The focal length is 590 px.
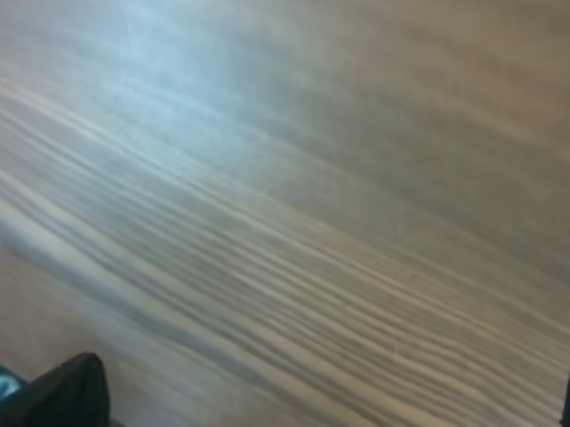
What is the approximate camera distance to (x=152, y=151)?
524mm

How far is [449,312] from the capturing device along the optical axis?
0.45 metres

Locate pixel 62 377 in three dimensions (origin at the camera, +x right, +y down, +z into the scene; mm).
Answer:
(-30, 22, 86)

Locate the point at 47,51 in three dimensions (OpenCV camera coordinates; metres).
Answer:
(-0.221, -0.153, 0.565)

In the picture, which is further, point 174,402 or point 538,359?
point 174,402

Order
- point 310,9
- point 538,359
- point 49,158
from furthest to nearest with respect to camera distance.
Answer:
1. point 49,158
2. point 310,9
3. point 538,359

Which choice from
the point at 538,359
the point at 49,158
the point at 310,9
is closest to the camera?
the point at 538,359

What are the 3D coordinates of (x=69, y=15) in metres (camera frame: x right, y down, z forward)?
(-0.203, -0.189, 0.567)

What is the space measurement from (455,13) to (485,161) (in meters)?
0.13

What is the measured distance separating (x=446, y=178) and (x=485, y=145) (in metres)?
0.04

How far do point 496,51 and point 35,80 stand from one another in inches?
16.49

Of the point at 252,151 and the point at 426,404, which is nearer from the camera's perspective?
the point at 426,404

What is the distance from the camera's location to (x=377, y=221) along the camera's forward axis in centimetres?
46.9

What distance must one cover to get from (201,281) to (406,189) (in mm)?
183

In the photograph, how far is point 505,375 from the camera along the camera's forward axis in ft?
1.41

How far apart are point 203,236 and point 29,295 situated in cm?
16.0

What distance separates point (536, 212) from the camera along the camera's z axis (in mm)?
440

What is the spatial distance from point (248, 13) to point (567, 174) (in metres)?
0.31

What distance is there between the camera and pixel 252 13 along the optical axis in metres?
0.52

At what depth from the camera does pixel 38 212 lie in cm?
54.0

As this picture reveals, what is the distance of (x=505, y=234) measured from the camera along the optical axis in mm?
444

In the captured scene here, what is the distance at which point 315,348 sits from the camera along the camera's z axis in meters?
0.47
